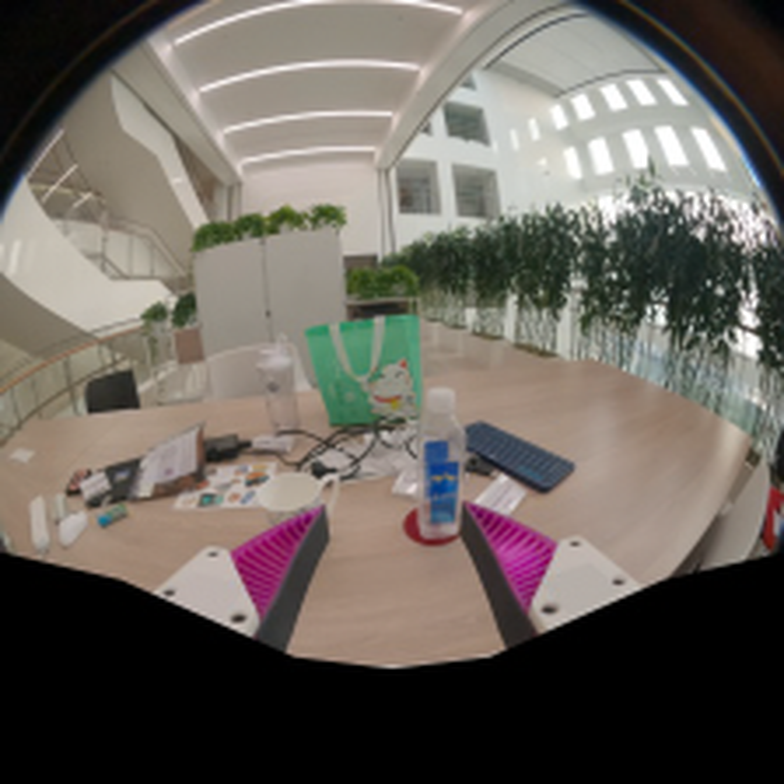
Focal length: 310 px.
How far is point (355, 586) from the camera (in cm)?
31.8
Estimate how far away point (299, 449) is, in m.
0.67
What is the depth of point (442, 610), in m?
0.28
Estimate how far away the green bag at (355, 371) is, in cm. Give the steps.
Actual size: about 24.3 cm
Edges: (320, 377), (416, 362)
Size in pixels = sqrt((416 - 320)^2 + (377 - 362)^2) = 97 px
Depth = focal length * actual size / size in pixels = 310 * 24.3 / 97 = 77.7 cm
